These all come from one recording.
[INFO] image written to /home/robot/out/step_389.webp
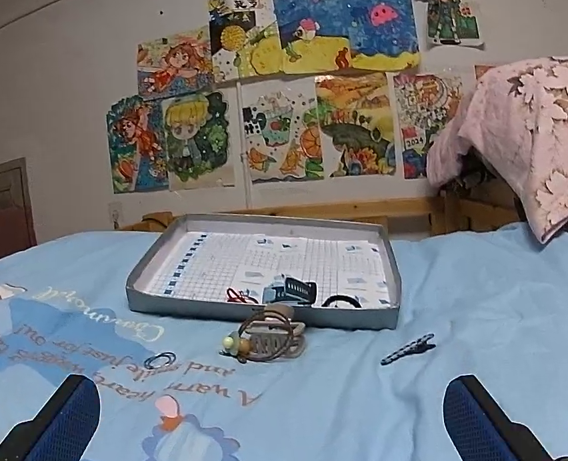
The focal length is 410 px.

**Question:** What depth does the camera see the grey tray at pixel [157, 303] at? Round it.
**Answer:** about 0.5 meters

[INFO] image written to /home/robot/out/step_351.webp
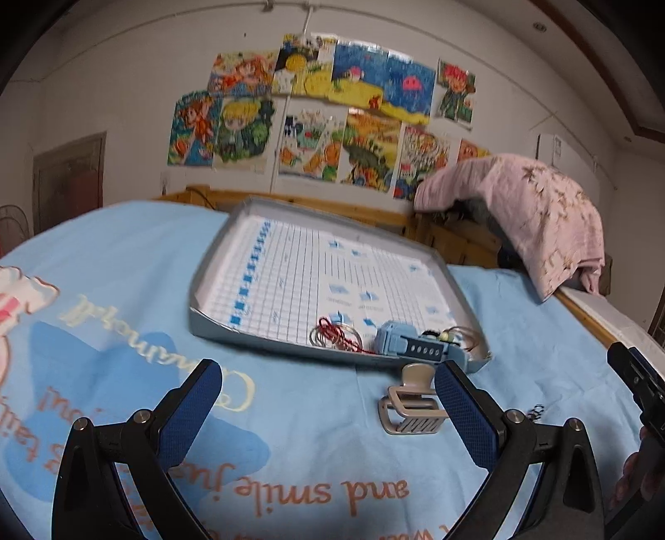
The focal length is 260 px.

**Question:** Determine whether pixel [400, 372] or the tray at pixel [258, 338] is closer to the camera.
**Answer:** the tray at pixel [258, 338]

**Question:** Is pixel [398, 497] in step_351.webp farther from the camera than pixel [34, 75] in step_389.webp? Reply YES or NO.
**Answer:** NO

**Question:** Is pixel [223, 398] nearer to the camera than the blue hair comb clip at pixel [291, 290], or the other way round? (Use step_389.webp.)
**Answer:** pixel [223, 398]

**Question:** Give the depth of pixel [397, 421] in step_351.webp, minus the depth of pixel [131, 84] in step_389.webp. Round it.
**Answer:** -1.3 meters

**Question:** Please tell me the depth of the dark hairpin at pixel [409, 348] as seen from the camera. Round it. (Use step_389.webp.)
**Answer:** about 0.4 meters

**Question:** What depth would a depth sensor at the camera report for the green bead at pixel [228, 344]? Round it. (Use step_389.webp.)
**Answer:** about 0.4 meters

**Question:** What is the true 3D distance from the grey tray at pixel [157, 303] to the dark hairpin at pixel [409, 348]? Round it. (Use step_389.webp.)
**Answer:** about 0.3 meters

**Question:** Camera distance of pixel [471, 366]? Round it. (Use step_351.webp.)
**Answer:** about 0.3 meters

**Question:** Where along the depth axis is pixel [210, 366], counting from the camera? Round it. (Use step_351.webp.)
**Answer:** about 0.1 meters

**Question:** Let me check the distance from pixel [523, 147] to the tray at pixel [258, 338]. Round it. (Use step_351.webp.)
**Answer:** about 1.8 meters

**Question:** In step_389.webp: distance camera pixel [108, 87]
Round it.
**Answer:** about 1.5 meters

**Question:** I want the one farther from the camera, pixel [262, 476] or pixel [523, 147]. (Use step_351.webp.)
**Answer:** pixel [523, 147]

